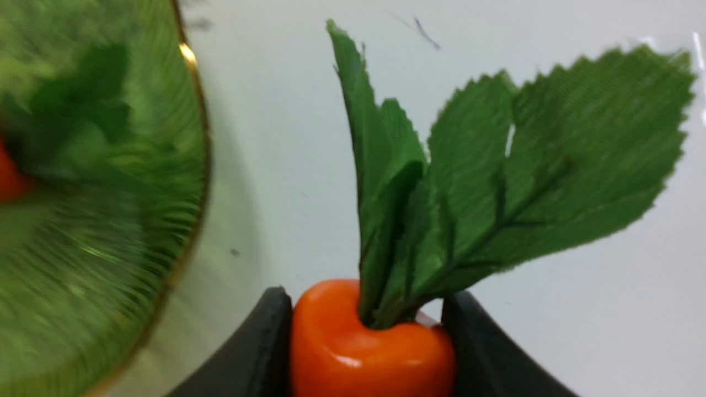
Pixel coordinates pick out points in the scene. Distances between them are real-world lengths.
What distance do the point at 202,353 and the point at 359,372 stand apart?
0.496ft

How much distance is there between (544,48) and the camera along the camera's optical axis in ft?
0.798

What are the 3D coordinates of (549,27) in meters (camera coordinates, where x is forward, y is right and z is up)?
(0.243, 0.094, 0.086)

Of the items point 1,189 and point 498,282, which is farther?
point 498,282

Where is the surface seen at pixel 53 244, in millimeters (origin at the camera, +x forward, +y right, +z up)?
(204, -124, -16)

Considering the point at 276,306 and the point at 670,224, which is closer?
the point at 276,306

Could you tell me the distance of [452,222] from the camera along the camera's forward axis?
0.262 feet

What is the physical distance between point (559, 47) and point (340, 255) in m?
0.148

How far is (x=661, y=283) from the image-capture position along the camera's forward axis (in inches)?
10.05

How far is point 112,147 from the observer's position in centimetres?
20.2

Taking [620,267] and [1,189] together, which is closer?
[1,189]

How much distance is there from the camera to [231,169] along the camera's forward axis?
21.2 cm

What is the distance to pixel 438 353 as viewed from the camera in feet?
0.298

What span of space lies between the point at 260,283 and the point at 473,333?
0.457ft

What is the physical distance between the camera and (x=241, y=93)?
215 millimetres

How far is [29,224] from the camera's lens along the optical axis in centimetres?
20.3

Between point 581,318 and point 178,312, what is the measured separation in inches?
7.46

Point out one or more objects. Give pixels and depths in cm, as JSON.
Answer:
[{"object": "held carrot", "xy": [369, 364], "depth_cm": 8.4}]
